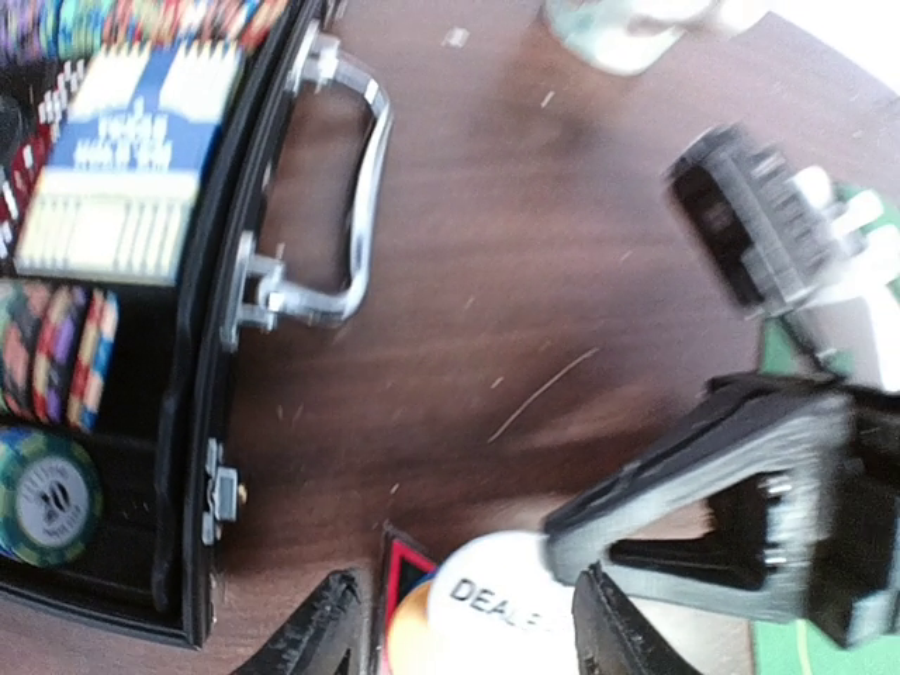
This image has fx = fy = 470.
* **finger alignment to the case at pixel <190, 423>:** Left by 2.8 inches; up by 1.0 inches.
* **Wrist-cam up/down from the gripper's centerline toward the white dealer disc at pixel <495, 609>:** Down.
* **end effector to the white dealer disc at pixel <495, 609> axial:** 0.6 inches.
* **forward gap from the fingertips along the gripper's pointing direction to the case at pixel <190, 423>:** 1.0 inches.
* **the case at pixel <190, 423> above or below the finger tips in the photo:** Above.
